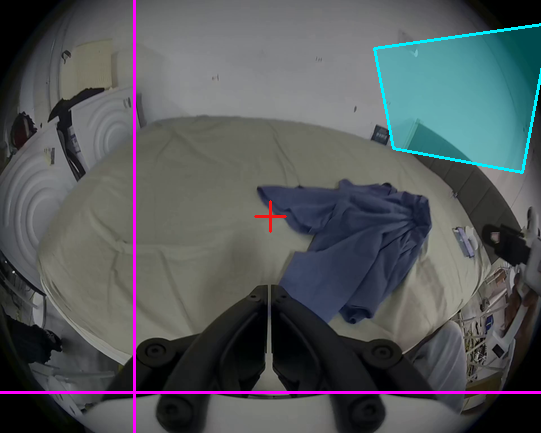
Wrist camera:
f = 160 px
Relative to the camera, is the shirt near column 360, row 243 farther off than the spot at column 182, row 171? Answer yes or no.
No
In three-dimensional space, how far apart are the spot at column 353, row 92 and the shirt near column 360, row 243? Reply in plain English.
The distance separating the spot at column 353, row 92 and the shirt near column 360, row 243 is roughly 1.137 m.
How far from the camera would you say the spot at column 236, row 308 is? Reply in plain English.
The distance between the lens and the spot at column 236, row 308 is 0.078 m.
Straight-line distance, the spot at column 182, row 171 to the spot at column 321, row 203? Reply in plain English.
The vector from the spot at column 182, row 171 to the spot at column 321, row 203 has a length of 0.360 m.
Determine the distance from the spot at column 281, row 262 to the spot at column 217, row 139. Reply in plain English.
The vector from the spot at column 281, row 262 to the spot at column 217, row 139 has a length of 0.521 m.
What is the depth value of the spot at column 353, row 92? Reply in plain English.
From the lens, the spot at column 353, row 92 is about 0.795 m away.
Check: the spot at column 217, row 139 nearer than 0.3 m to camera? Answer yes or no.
No
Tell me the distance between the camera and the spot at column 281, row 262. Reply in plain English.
The scene depth at the spot at column 281, row 262 is 0.245 m.
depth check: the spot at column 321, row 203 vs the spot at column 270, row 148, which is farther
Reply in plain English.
Seen from the camera, of the spot at column 321, row 203 and the spot at column 270, row 148 the further one is the spot at column 270, row 148.
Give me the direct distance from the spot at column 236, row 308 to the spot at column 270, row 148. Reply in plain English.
The spot at column 270, row 148 lies at a distance from the spot at column 236, row 308 of about 0.523 m.
